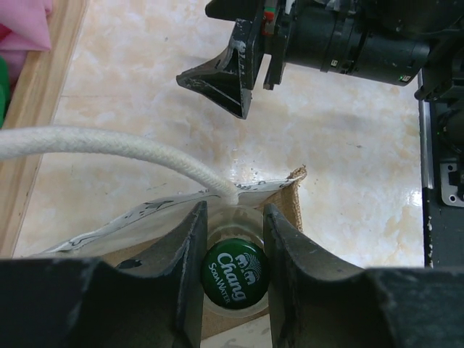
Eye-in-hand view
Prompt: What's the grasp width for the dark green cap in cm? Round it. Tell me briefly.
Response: roughly 3 centimeters

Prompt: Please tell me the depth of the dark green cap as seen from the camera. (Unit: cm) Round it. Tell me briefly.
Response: Approximately 11 centimeters.

